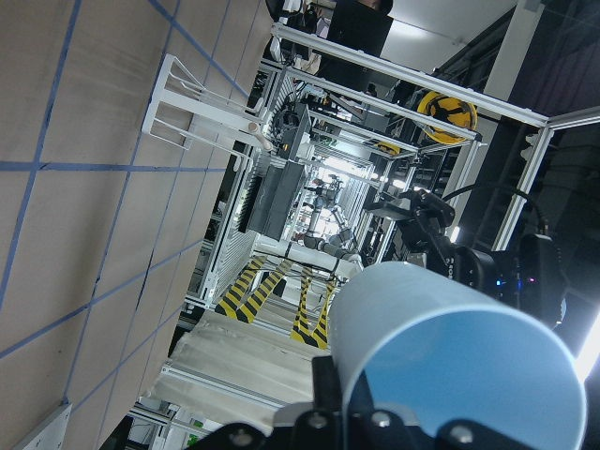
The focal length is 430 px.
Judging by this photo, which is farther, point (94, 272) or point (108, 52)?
point (94, 272)

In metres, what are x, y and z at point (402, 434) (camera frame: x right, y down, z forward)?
(0.025, 0.051, 0.107)

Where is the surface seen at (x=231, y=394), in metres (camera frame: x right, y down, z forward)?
(-0.255, 0.599, 1.554)

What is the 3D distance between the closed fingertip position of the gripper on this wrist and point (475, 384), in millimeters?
68

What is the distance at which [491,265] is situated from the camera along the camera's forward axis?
41.1 cm

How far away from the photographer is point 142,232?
85.6 cm

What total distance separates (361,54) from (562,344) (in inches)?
53.46

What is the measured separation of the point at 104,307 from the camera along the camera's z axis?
2.635 ft

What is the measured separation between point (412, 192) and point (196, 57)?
0.595 meters

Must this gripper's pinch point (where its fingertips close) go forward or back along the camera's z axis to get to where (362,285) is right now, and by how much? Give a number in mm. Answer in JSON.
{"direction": "forward", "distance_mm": 19}

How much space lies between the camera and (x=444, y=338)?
201 millimetres

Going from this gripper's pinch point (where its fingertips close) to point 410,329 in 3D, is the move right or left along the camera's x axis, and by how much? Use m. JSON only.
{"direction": "right", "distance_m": 0.039}

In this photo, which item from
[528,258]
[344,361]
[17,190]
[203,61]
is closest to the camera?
[344,361]

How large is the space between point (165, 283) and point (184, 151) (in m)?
0.401

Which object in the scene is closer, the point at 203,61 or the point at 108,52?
the point at 108,52

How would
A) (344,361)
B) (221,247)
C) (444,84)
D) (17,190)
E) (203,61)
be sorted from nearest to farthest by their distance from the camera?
1. (344,361)
2. (17,190)
3. (203,61)
4. (444,84)
5. (221,247)

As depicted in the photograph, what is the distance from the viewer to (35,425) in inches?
26.77

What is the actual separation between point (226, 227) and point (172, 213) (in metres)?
0.969

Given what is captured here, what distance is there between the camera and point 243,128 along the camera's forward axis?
0.690 m

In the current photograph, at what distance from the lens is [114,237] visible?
0.738m

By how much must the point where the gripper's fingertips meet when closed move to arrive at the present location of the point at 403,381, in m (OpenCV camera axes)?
(0.035, 0.016, 0.045)

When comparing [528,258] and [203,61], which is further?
[203,61]

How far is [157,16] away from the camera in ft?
2.039

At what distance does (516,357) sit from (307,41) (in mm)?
1361

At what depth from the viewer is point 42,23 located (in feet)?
1.335

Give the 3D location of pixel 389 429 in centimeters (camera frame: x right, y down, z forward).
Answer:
(2.2, 5.1, 10.9)

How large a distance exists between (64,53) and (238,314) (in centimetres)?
171.2
